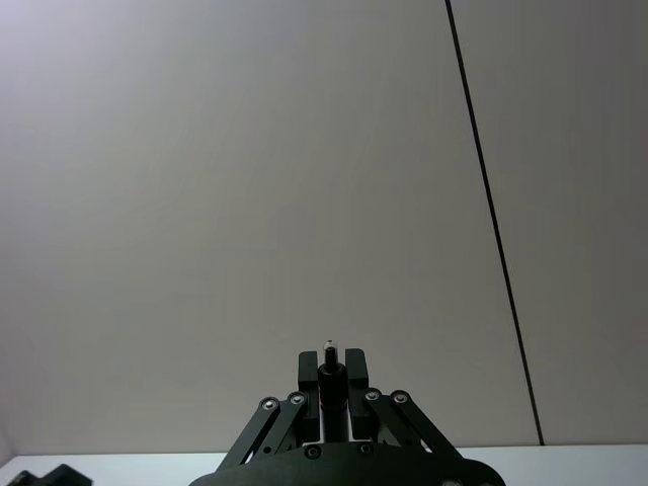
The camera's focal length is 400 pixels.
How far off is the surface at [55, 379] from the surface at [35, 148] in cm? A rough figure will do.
About 41 cm, straight-line.
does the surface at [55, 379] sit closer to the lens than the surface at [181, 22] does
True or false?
false
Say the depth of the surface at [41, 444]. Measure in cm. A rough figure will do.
That's 79 cm.
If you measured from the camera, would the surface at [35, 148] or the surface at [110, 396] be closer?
That's the surface at [35, 148].
